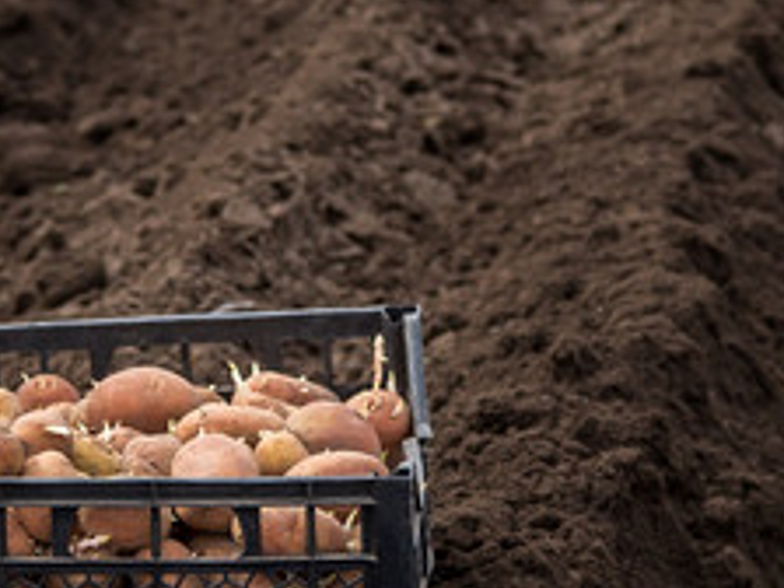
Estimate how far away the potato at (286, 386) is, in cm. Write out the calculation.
Endpoints: (232, 394), (341, 402)
Physical size ≈ 19.9 cm
Size in the image = sqrt((341 - 232)^2 + (402 - 394)^2) = 109 px
Focal length ≈ 2820 px
Distance from the camera = focal length * physical size / size in the image = 2820 * 19.9 / 109 = 514.8 cm
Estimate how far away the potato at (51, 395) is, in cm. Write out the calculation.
Endpoints: (16, 399), (76, 388)
Physical size ≈ 11.1 cm
Size in the image = sqrt((76 - 16)^2 + (399 - 388)^2) = 61 px
Distance from the camera = focal length * physical size / size in the image = 2820 * 11.1 / 61 = 513.1 cm
